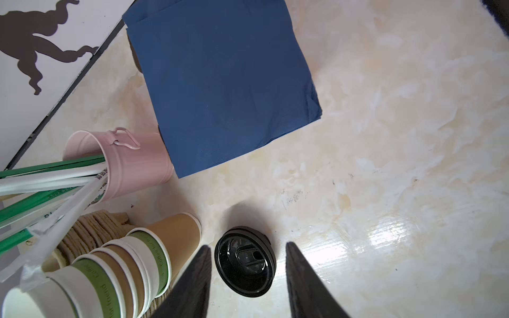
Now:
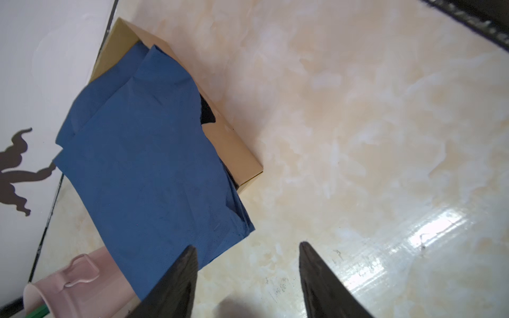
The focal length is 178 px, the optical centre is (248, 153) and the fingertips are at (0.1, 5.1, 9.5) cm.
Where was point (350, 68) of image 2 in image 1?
[411, 35]
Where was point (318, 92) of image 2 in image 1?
[379, 48]
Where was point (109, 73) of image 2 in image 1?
out of view
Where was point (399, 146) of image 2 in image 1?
[425, 103]
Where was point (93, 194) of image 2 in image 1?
[159, 73]
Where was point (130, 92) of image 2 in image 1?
out of view
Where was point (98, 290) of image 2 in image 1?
[138, 159]
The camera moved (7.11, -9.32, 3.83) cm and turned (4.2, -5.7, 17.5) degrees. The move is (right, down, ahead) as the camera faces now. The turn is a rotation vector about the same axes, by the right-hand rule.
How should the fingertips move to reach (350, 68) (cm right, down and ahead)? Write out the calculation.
In image 1: (411, 35)
Lens distortion: small
With the camera's turn undone = (411, 35) rotated by (-4.2, 5.7, -17.5) degrees = (391, -3)
Parallax in y = -3 - 68 = -71 px
Pixels from centre = -3 - 153 = -156 px
Depth = (focal length * move down - pixels from centre * move ahead) / parallax = (178 * (-9.32) - (-156) * 3.83) / (-71) = (-1658.96 - (-597.48)) / (-71) = -1061.48 / (-71) = 15.0 cm
Right of the camera: about 8.7 cm
Down from the camera: about -6.6 cm
Offset = (right, down, depth) - fingertips = (8.7, -6.6, 15.0) - (0.1, 5.1, 9.5) = (8.6, -11.7, 5.5) cm
Between the fingers? no
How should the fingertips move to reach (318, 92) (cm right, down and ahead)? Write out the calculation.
In image 1: (379, 48)
Lens distortion: small
With the camera's turn undone = (379, 48) rotated by (-4.2, 5.7, -17.5) degrees = (363, 21)
Parallax in y = 21 - 92 = -71 px
Pixels from centre = 21 - 153 = -132 px
Depth = (focal length * move down - pixels from centre * move ahead) / parallax = (178 * (-9.32) - (-132) * 3.83) / (-71) = (-1658.96 - (-505.56)) / (-71) = -1153.4 / (-71) = 16.2 cm
Right of the camera: about 6.4 cm
Down from the camera: about -5.1 cm
Offset = (right, down, depth) - fingertips = (6.4, -5.1, 16.2) - (0.1, 5.1, 9.5) = (6.3, -10.2, 6.7) cm
Between the fingers? no
